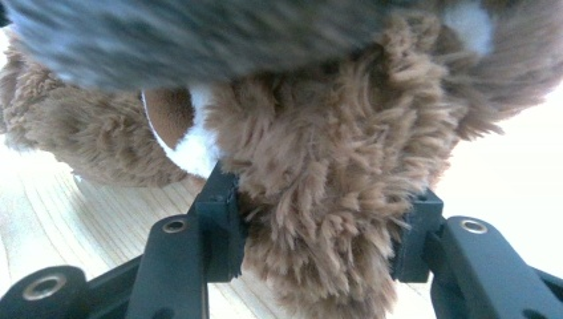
distance from the spot at (110, 190) to the brown plush toy near (332, 152) in cm? No need to be exact.
Approximately 16 cm.
Relative to the camera, is the spot at (329, 306) farther off than the spot at (110, 190)?
No.
In this picture, how far from the camera is the brown plush toy near (332, 152) in cm? No need to be exact.
Approximately 7 cm.
